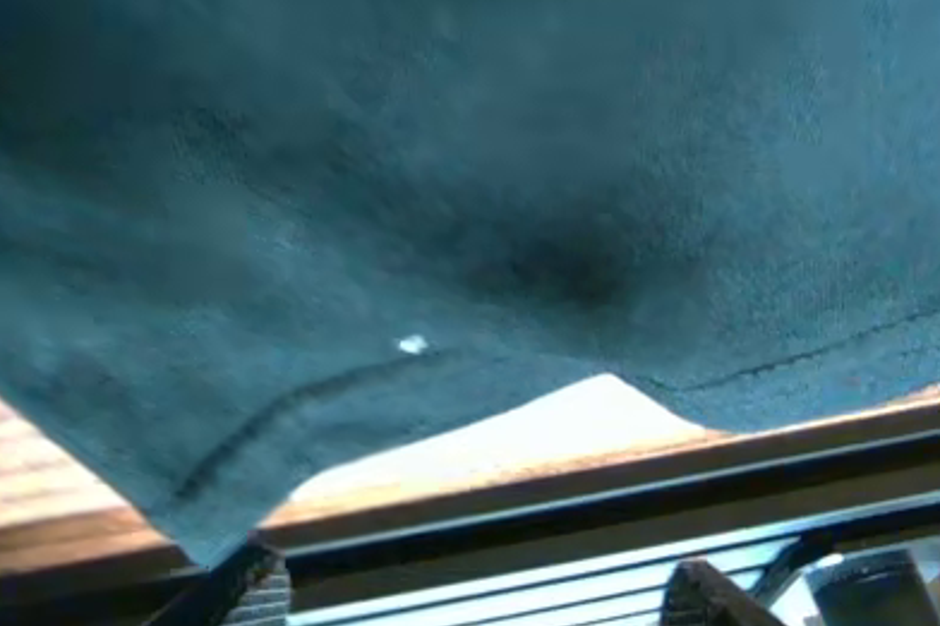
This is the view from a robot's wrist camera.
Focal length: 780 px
Prompt: Whether the dark fabric near [219, 130] is to the gripper's right. (Y/N)
Response: N

Prompt: In the gripper's own coordinates, how far up or down is the dark fabric near [219, 130] from its approach axis?
Response: 54 millimeters up

Prompt: In the direction the fingers point, how far is the dark fabric near [219, 130] ahead of the jaws?
Response: roughly 10 millimeters

